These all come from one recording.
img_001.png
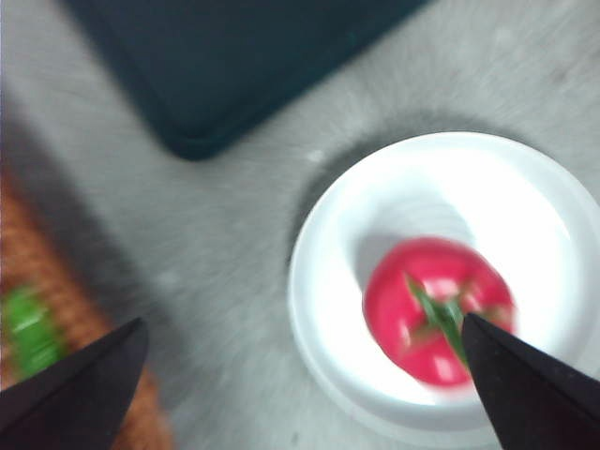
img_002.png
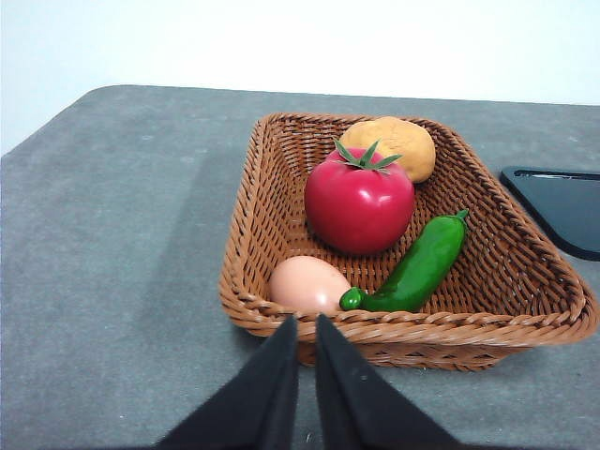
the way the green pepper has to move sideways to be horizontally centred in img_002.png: left.
